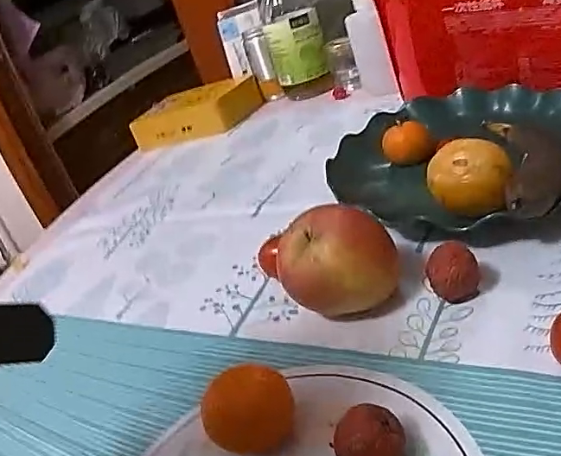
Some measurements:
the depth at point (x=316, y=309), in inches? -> ~11.7 in
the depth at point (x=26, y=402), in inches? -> ~14.9 in
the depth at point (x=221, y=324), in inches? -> ~13.9 in
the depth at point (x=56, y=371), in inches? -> ~15.5 in
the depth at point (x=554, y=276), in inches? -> ~10.7 in
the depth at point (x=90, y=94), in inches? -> ~63.9 in
